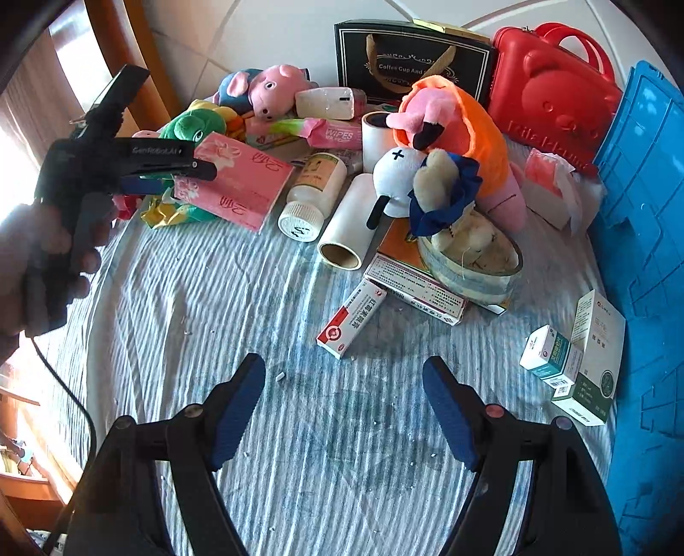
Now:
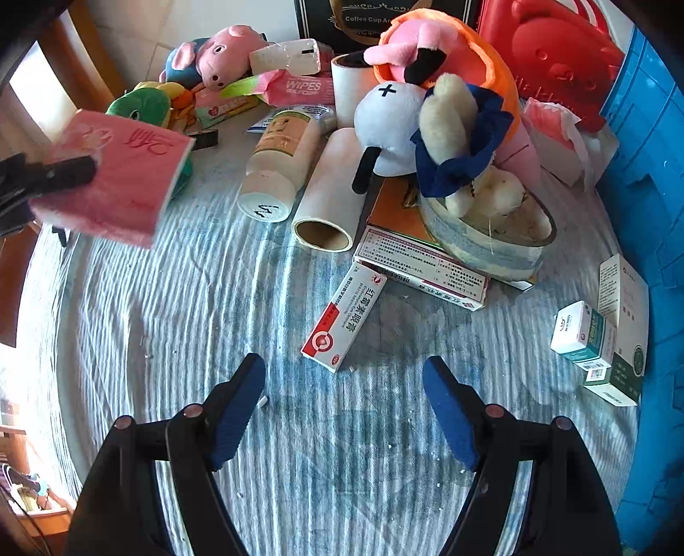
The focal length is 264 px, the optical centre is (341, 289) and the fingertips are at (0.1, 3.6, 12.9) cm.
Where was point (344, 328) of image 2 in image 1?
[351, 325]
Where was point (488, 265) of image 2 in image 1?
[464, 290]
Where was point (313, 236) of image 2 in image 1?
[333, 256]
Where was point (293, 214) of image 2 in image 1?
[320, 236]
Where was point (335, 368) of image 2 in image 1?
[340, 354]
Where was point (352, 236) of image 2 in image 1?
[362, 258]
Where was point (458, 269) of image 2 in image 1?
[442, 291]
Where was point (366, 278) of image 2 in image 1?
[371, 291]
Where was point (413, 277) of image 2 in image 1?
[406, 294]
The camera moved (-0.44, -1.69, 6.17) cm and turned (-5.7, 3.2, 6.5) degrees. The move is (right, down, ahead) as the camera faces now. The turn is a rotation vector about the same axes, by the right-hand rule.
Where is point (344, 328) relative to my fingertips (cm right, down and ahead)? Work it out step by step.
In image 1: (351, 325)
Lens distortion: small
Without the rotation = (351, 325) rotated by (5.7, -3.2, -6.5) degrees = (339, 298)
Shift in y = 298 − 328 = -30 px
Pixels from centre = 298 − 289 = 9 px
Depth = (focal length × move down − pixels from centre × move ahead) / shift = (264 × (-1.69) − 9 × 6.17) / (-30) = (-446.16 − 55.53) / (-30) = -501.69 / (-30) = 16.7 cm
Right of the camera = (x − centre x) × depth / focal length = (344 − 341) × 16.7 / 264 = 0.2 cm
Down from the camera = (y − centre y) × depth / focal length = (328 − 289) × 16.7 / 264 = 2.5 cm
From the fingertips = (right, down, depth) − fingertips = (0.2, 2.5, 16.7) − (0.1, 3.6, 12.9) = (0.1, -1.1, 3.8) cm
Between the fingers? no
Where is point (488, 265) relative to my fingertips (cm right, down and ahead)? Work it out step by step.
In image 1: (464, 290)
Lens distortion: too large to triangulate
Depth ≈ 15.9 cm
Right of the camera ≈ 10.0 cm
Down from the camera ≈ -1.6 cm
From the fingertips = (right, down, depth) − fingertips = (10.0, -1.6, 15.9) − (0.1, 3.6, 12.9) = (9.9, -5.2, 3.0) cm
Between the fingers? no
